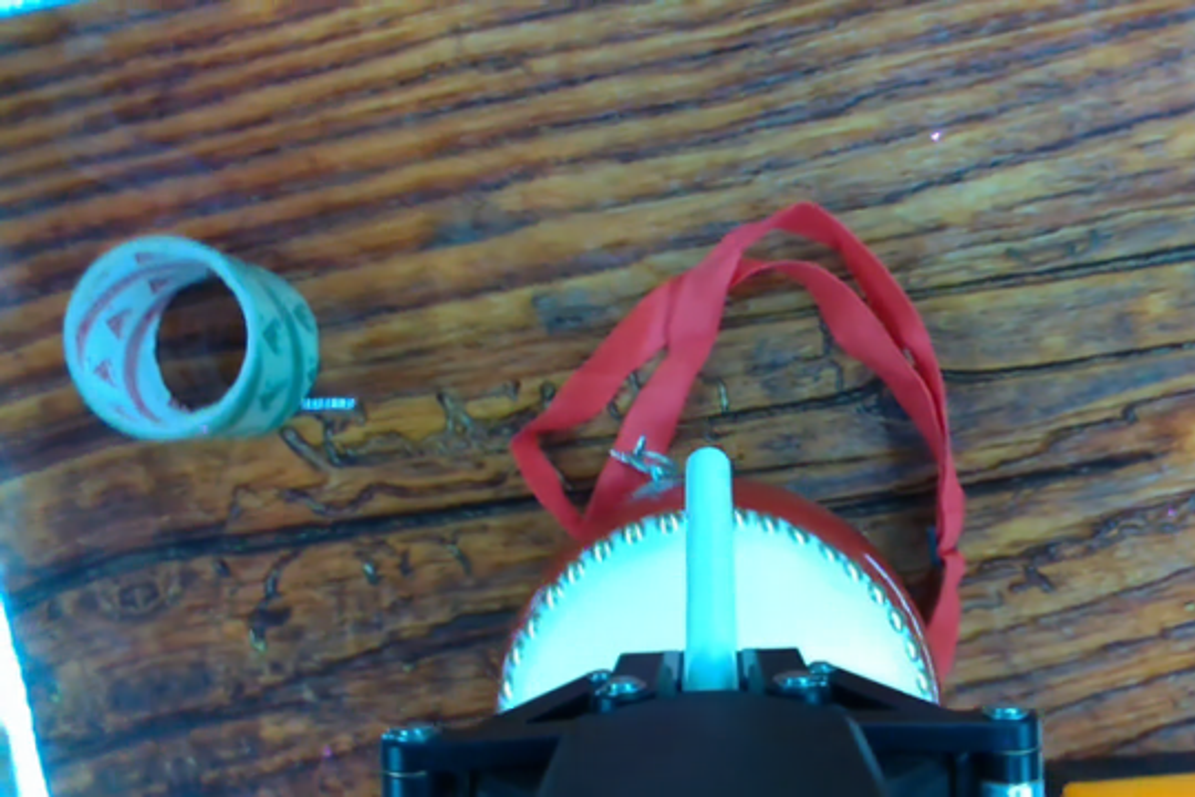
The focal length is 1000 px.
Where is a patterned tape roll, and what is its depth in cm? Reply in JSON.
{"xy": [125, 291], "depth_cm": 45.8}
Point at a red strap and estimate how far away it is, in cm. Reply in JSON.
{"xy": [671, 324], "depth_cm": 48.2}
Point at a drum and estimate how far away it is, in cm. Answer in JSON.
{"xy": [824, 601], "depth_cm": 37.5}
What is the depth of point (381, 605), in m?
0.49
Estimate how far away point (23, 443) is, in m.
0.50
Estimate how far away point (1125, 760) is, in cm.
47.6
